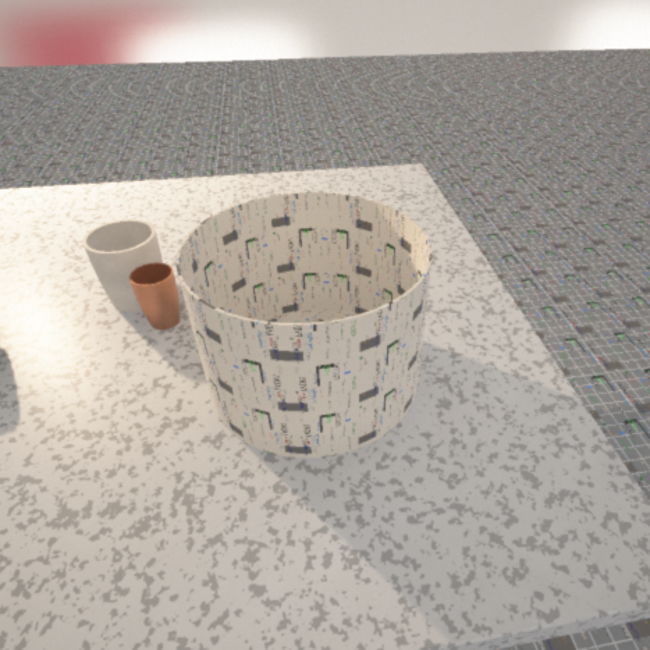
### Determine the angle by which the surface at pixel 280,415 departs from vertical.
1 degree.

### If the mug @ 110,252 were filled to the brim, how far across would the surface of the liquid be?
7.7 cm.

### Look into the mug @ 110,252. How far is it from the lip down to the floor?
8.5 cm.

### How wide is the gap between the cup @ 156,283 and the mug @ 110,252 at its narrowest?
0.7 cm.

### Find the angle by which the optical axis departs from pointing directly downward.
51 degrees.

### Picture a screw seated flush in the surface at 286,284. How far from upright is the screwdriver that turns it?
90 degrees.

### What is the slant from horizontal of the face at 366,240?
90 degrees.

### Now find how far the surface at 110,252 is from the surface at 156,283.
7.1 cm.

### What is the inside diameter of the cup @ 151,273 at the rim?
4.6 cm.

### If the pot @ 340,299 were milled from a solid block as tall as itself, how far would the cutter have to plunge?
16.3 cm.

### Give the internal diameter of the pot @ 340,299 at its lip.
23.1 cm.

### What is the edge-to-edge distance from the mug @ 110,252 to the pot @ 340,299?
13.1 cm.

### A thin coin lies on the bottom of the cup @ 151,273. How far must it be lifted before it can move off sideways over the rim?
6.6 cm.

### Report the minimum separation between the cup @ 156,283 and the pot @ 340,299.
7.8 cm.

